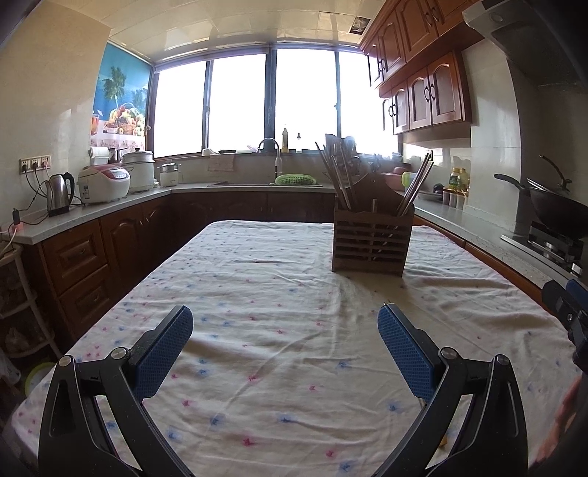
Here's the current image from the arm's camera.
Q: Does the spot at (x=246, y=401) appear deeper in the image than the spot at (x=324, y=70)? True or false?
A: False.
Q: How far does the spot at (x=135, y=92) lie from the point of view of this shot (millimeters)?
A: 1537 millimetres, roughly.
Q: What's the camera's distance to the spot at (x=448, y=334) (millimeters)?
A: I'd estimate 218 millimetres.
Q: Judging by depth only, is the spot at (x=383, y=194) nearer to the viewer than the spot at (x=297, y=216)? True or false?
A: True.
